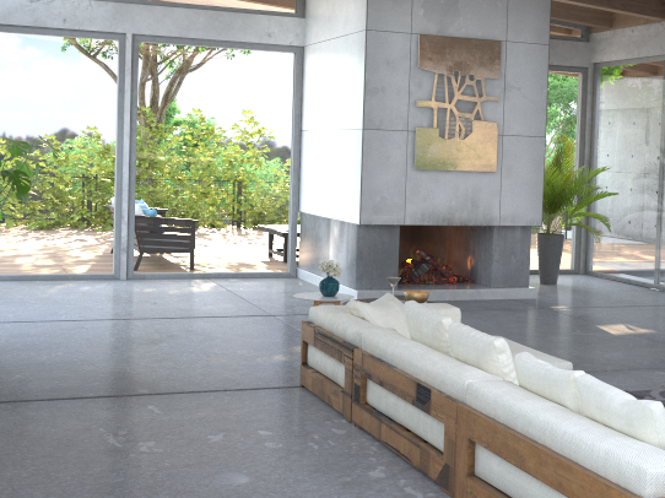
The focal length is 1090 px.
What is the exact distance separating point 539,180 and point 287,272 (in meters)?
3.21

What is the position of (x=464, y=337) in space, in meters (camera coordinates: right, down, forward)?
(0.62, 0.42, 5.11)

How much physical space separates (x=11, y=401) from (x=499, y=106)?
6.31m

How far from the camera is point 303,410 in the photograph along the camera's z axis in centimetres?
629

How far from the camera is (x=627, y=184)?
13.0m

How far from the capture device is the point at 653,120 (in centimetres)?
1251

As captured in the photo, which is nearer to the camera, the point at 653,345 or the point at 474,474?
the point at 474,474

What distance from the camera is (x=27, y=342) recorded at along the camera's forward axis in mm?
8233

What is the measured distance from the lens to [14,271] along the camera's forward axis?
1186cm

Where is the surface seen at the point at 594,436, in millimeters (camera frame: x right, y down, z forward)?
(915, 654, 3772)

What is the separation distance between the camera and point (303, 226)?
12626mm

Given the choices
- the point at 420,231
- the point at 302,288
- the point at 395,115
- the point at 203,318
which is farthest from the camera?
the point at 420,231

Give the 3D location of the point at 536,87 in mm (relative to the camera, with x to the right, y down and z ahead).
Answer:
(2135, -1687, 11197)

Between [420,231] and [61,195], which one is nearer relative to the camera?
[61,195]

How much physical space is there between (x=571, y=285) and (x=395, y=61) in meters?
3.76

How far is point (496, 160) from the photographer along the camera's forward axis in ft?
36.4

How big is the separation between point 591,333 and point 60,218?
5896 mm

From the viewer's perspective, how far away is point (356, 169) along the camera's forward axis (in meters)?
10.8

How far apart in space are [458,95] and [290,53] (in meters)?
2.52

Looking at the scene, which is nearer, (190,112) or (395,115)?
(395,115)

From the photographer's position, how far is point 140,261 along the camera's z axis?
483 inches

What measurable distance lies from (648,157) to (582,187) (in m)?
0.85

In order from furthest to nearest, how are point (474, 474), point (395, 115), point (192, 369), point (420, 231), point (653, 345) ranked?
1. point (420, 231)
2. point (395, 115)
3. point (653, 345)
4. point (192, 369)
5. point (474, 474)
